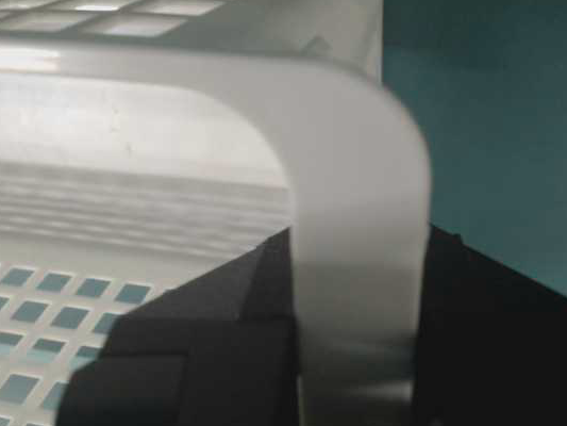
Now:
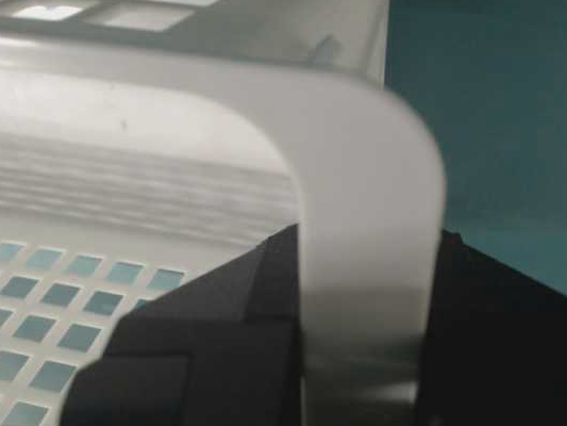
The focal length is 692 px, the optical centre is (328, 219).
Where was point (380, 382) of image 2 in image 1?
moved
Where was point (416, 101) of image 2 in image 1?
hidden
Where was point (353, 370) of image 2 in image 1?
moved
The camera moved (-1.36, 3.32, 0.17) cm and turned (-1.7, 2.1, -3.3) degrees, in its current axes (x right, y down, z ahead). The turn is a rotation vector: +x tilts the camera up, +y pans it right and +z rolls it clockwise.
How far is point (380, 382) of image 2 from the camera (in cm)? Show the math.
Same point in image 1: it moved, so can't triangulate
Depth ≈ 10.3 cm
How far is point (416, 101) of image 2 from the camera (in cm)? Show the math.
Same point in image 1: hidden, so can't triangulate
Depth ≈ 22.5 cm
